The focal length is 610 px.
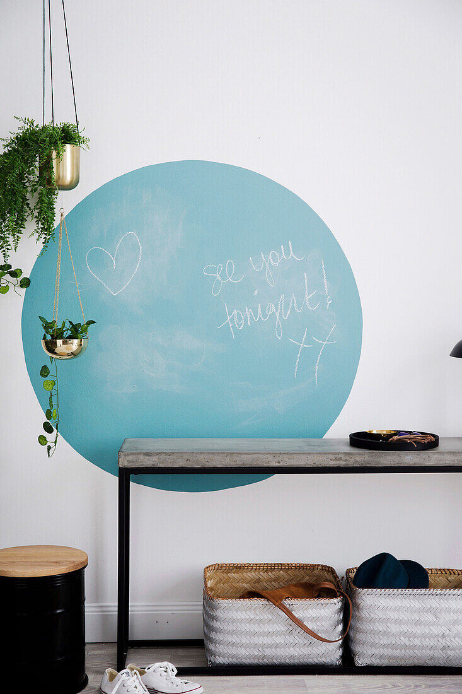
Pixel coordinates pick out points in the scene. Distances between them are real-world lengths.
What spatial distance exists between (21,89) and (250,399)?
160cm

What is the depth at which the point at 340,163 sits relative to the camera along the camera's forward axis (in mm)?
2594

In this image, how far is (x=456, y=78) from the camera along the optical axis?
103 inches

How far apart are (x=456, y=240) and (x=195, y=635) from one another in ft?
6.63

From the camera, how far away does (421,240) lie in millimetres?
2623

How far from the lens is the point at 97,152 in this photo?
8.31ft

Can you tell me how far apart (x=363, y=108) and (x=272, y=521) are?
1809 millimetres

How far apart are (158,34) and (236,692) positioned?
2.56m

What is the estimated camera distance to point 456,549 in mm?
2643

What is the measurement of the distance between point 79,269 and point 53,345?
0.40 m

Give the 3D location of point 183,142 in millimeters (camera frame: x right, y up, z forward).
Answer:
(-202, 859, 2551)

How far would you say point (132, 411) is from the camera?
2.55 metres

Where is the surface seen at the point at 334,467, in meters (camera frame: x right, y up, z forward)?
(0.38, -0.43, 2.19)

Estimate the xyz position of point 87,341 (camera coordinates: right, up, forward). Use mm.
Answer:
(-559, 21, 2355)

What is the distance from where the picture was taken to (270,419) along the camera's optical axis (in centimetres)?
258

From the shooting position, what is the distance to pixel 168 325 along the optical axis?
8.41 ft

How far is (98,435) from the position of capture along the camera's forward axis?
8.36 feet

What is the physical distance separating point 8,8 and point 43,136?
666 millimetres
